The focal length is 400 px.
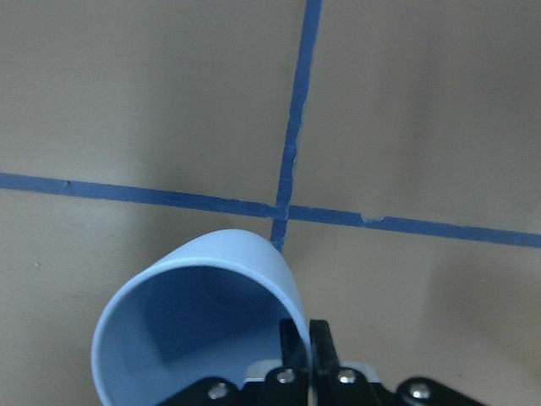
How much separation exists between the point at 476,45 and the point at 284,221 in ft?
0.585

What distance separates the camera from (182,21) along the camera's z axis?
0.822ft

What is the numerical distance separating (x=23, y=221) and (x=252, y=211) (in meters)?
0.155

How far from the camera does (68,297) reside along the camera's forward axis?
28.1cm

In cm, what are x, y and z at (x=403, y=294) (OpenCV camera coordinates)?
(9.6, 7.0, 30.1)

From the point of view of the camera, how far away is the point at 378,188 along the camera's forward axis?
0.283 meters

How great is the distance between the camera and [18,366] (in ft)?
0.946

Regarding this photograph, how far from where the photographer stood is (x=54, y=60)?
249mm

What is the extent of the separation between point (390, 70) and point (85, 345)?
29.2cm

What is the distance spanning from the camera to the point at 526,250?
11.92 inches

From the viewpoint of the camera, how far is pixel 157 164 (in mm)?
267

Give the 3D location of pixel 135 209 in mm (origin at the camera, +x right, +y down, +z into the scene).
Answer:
(-98, 5, 272)

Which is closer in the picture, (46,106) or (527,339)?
(46,106)

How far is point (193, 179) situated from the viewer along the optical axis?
10.69 inches

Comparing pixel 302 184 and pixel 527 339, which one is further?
pixel 527 339

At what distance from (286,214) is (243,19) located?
0.132 meters

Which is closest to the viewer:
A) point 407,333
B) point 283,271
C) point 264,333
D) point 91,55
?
point 283,271

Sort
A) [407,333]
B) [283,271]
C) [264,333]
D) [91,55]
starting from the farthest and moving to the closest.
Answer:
1. [407,333]
2. [91,55]
3. [264,333]
4. [283,271]

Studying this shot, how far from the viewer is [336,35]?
260 mm

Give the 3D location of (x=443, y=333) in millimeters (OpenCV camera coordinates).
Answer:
(131, 104, 311)

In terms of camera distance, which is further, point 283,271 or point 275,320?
point 275,320

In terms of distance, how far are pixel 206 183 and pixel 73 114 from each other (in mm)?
96

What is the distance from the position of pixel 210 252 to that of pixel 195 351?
0.072 m
